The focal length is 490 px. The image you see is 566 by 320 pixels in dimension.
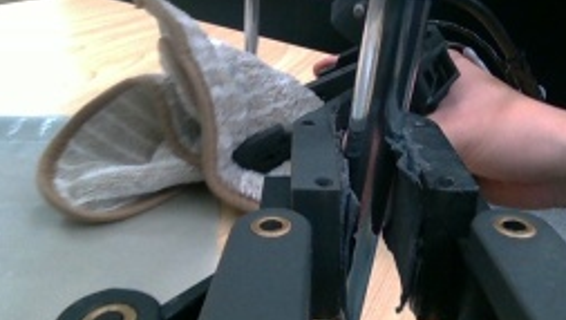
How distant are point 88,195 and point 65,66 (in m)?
0.236

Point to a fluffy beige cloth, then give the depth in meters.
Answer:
(173, 121), 0.291 meters

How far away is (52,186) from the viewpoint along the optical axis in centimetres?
27.4

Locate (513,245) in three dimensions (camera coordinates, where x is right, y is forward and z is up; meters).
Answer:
(0.033, 0.068, -0.012)

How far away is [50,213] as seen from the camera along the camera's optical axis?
28.0cm

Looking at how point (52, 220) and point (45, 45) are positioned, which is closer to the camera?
point (52, 220)

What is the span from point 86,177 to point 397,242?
0.236m

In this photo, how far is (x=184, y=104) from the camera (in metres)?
0.282

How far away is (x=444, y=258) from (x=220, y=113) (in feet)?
0.686

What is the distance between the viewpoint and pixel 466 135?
24.8cm

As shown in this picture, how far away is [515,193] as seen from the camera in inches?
10.77

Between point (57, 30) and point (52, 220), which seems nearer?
point (52, 220)

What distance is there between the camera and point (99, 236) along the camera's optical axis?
267 mm

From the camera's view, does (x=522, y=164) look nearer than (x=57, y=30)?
Yes

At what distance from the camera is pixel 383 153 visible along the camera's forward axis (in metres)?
0.094

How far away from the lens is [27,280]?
0.780 ft

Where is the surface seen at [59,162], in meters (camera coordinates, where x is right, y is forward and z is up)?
(-0.127, 0.285, -0.001)

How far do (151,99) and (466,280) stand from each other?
0.791 feet
